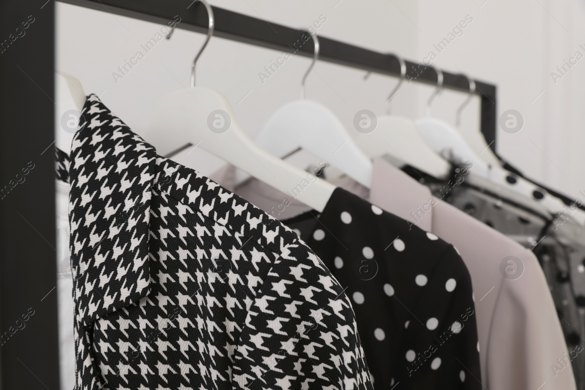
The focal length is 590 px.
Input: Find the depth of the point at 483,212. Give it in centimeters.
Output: Its depth is about 68.1 cm.
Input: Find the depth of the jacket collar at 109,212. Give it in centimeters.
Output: Its depth is about 43.7 cm.
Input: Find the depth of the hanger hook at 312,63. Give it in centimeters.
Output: Its depth is about 62.8 cm.
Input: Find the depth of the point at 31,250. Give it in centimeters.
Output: Its depth is about 43.1 cm.
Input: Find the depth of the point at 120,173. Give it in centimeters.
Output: Its depth is about 44.0 cm.
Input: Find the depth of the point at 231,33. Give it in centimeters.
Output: Its depth is about 55.3 cm.
